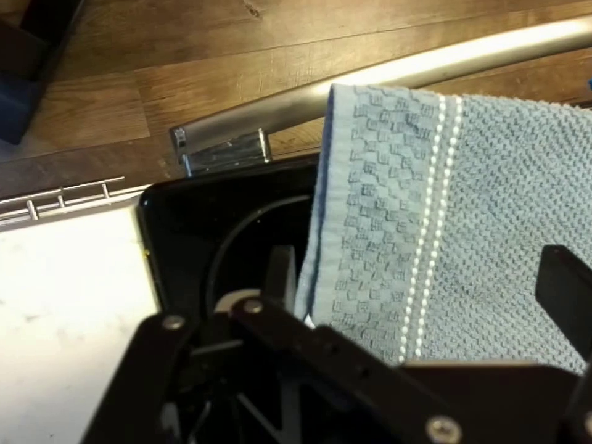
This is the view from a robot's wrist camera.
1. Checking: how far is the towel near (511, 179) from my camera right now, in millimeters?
234
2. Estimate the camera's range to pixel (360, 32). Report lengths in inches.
43.6
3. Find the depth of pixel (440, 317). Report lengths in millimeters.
243
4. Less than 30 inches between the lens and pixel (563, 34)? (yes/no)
yes
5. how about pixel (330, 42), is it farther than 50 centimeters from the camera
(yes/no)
yes
